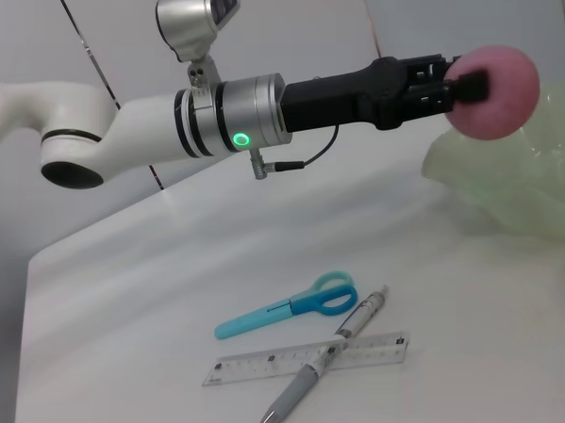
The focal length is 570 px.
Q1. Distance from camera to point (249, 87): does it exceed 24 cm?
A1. yes

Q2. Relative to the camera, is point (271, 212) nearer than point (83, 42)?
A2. yes

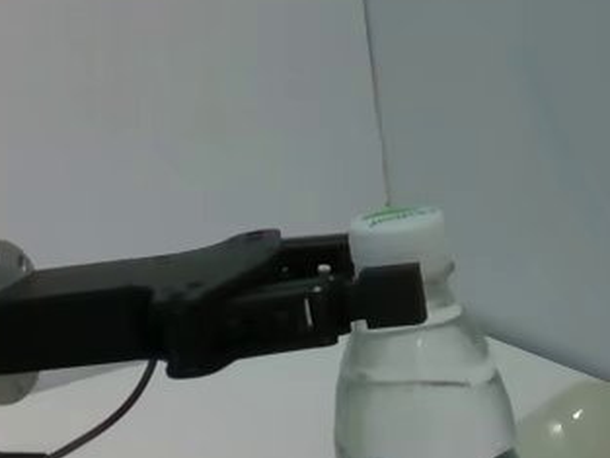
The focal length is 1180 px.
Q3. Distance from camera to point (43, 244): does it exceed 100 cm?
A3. no

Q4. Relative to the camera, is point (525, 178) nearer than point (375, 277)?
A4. no

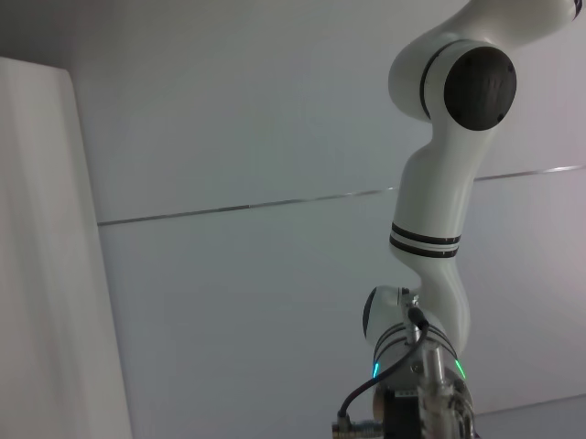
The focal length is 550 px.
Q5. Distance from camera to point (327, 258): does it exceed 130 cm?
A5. no

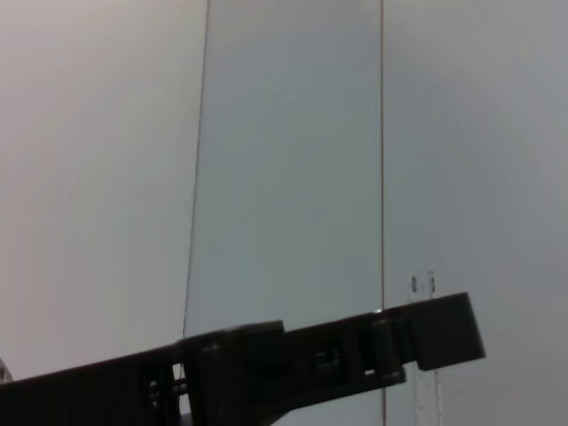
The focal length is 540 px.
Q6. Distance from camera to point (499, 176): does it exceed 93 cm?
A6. no

